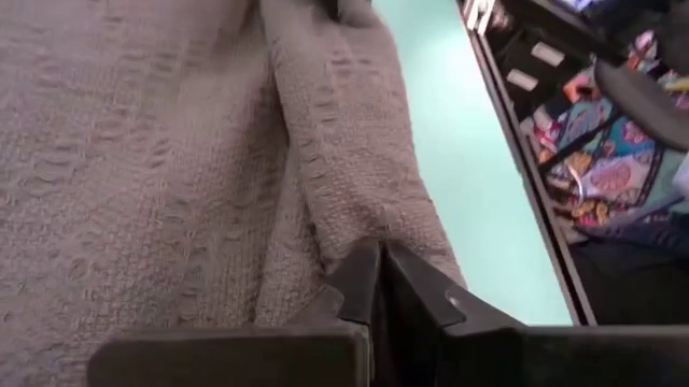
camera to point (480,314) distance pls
approx. 6.2 cm

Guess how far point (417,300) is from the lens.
approx. 7.2 cm

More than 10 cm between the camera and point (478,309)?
no

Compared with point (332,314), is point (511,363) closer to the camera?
yes

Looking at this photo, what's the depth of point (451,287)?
approx. 7.3 cm

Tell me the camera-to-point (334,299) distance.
approx. 6.7 cm

